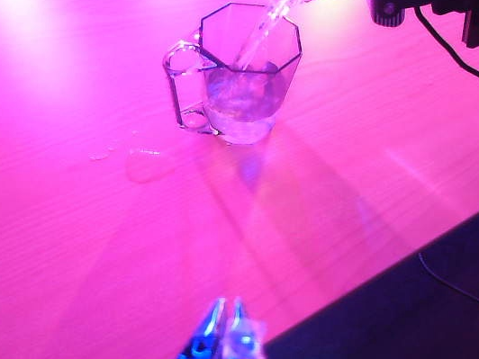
Is the mug seen at (228, 100) on the gripper's right or left side?
left
How far ahead of the fingertips, along the approach axis, is the mug seen at (228, 100)? Use centimeters. Number only.
23.6
